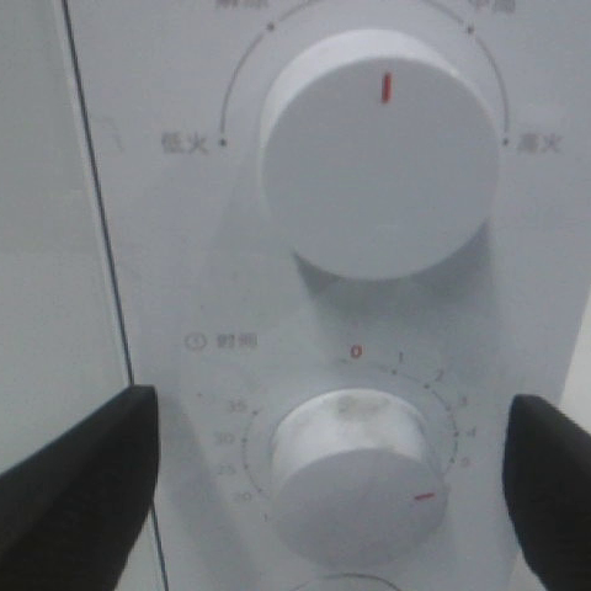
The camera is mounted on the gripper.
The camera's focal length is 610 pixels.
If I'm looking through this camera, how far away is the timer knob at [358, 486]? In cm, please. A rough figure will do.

~12 cm.

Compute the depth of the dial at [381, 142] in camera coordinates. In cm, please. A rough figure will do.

~9 cm.

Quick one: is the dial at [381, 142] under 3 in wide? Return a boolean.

True

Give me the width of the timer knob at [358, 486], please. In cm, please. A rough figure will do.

~3 cm.

